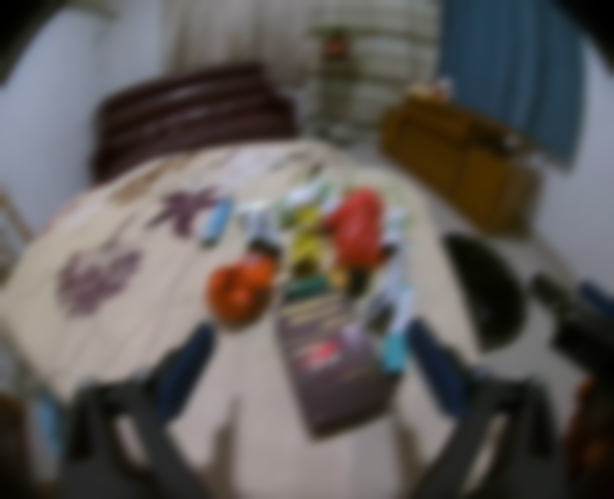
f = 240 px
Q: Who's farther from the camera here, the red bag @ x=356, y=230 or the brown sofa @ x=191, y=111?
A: the brown sofa
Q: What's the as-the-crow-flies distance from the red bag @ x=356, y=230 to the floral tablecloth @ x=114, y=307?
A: approximately 24.5 centimetres
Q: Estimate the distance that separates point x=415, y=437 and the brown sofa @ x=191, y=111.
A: approximately 253.5 centimetres
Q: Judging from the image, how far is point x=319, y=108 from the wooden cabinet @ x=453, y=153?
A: approximately 155.5 centimetres
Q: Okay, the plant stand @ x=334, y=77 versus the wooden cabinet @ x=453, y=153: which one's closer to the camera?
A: the wooden cabinet
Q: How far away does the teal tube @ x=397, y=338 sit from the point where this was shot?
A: approximately 15.0 centimetres
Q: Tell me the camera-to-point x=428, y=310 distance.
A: approximately 17.9 centimetres
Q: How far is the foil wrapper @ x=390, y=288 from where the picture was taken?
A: approximately 16.8 centimetres
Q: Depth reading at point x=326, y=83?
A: approximately 190.7 centimetres
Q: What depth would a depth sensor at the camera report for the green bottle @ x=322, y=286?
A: approximately 17.5 centimetres
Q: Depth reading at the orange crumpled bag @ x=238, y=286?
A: approximately 17.1 centimetres
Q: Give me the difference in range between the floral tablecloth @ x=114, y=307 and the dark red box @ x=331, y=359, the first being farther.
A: approximately 3.5 centimetres
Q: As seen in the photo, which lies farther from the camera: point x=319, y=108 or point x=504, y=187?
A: point x=319, y=108
